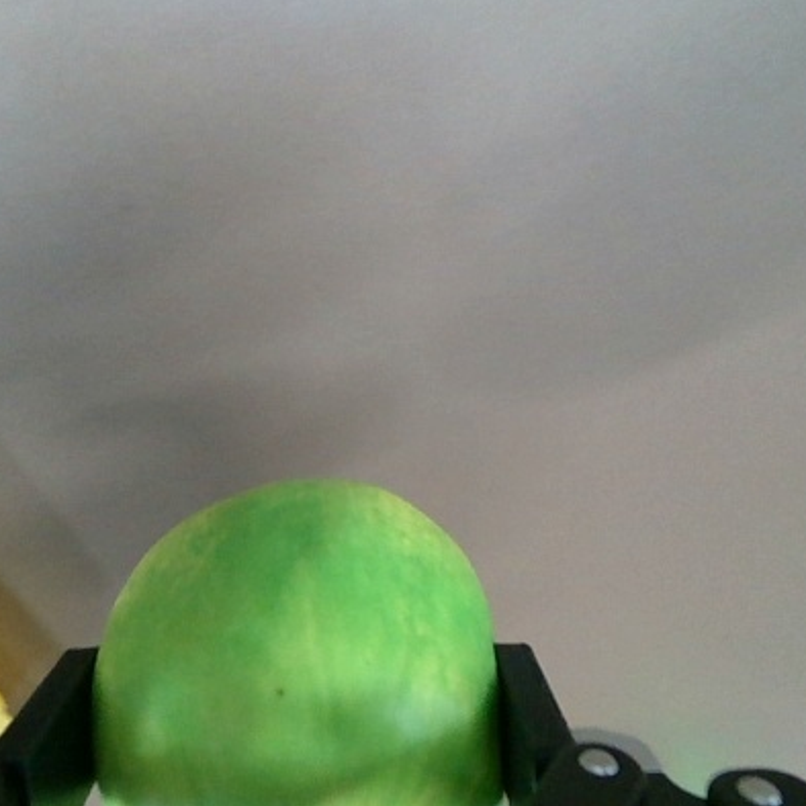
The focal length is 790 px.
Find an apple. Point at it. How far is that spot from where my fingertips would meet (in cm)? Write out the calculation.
Where the fingertips would meet: pixel (298, 671), depth ≈ 16.4 cm
Apple: pixel (293, 702), depth ≈ 11.9 cm
Ahead = object depth - fingertip depth = 11.9 - 16.4 = -4.5 cm
Right of the fingertips ≈ 0.2 cm
Down from the fingertips ≈ -1.2 cm
Total distance = √(ahead² + right² + down²) = √((-4.5)² + 0.2² + (-1.2)²) = 4.7 cm
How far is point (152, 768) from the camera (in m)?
0.12
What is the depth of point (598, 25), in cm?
24.3
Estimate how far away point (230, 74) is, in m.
0.24
